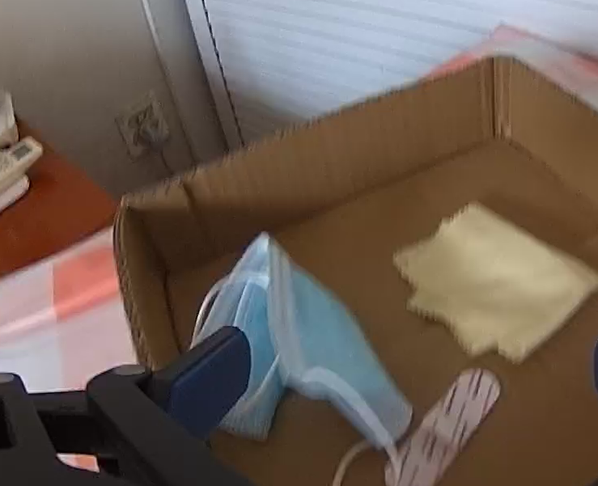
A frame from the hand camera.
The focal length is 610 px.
(1) Range to the surface at (539, 342) (cm)? Leave out the unit.
Solution: 24.9
(2) How far into the scene is the surface at (463, 165), counting from the camera (cm)? Leave out the unit.
Solution: 36.7
(3) Does the surface at (77, 186) appear closer to the camera than the surface at (349, 270) in this picture? True or false?
Solution: False
(4) Between the surface at (87, 48) and the surface at (287, 424), what's closest to the camera?
Solution: surface at (287, 424)
(5) What's the as-the-crow-flies distance from the surface at (112, 140) to the surface at (349, 270) (cm)? Leave out the unit.
Solution: 73.3
(6) Need depth of the surface at (112, 140) from the camera. Measure in cm. Leave out the unit.
Solution: 95.3
(7) How far is the surface at (77, 186) located from the surface at (539, 342) (cm)? Leave out the unit.
Solution: 47.1
